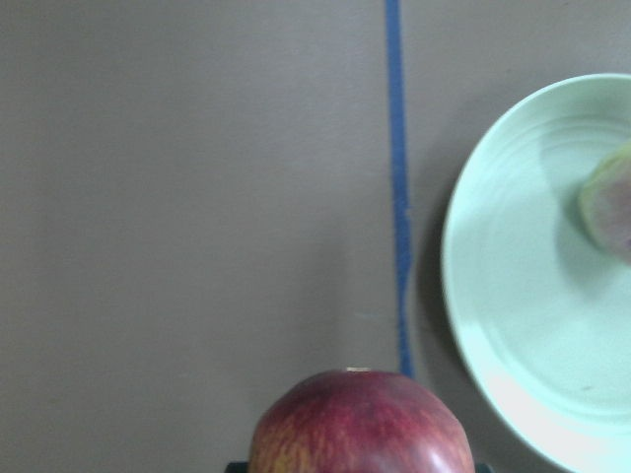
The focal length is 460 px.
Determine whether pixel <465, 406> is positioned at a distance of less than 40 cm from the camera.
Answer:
Yes.
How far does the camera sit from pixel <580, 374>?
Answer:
26.7 cm.
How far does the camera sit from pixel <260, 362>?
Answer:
25.1 cm.
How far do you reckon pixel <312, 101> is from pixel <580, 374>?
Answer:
22.7 cm.
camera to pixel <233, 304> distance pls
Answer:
25.4 cm.
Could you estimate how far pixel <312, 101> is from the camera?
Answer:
27.8 cm.
